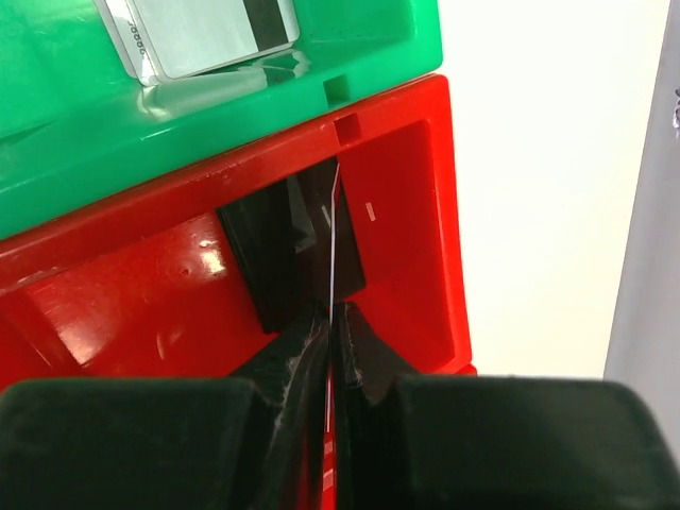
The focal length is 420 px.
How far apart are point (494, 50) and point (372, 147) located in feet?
0.393

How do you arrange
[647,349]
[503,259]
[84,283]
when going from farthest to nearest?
[647,349] → [503,259] → [84,283]

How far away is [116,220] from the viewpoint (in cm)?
8.9

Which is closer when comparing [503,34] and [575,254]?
[503,34]

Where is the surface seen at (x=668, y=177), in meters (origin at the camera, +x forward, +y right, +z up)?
(0.354, 0.285, 0.063)

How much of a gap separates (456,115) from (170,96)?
0.512ft

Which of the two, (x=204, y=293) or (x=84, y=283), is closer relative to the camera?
(x=84, y=283)

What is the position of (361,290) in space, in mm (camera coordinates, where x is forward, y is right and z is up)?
(207, 12, -19)

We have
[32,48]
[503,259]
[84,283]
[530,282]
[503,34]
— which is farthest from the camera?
[530,282]

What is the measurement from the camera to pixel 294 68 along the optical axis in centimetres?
11.3

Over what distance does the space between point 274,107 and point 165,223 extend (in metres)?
0.037

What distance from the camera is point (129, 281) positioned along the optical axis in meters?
0.169

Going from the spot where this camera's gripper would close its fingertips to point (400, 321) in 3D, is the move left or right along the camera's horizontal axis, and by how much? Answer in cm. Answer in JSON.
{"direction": "right", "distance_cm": 3.0}

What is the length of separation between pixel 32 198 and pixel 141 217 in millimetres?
20

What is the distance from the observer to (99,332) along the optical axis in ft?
0.559

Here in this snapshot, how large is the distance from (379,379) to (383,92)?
74 mm

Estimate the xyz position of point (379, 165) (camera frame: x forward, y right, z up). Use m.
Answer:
(0.150, 0.015, 0.031)

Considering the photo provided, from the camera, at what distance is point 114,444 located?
30 millimetres

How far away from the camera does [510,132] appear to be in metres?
0.247

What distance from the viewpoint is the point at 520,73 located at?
0.763 feet

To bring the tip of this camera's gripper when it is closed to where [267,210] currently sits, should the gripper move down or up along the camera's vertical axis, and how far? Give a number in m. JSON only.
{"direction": "up", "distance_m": 0.036}

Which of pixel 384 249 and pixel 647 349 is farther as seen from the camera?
pixel 647 349

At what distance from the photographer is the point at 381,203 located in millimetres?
162

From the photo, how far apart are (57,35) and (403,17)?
0.108 metres

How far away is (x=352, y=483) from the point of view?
64mm

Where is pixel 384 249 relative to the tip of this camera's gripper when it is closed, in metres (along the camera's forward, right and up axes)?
(0.028, 0.022, 0.020)

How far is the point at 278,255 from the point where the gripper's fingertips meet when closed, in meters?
0.046
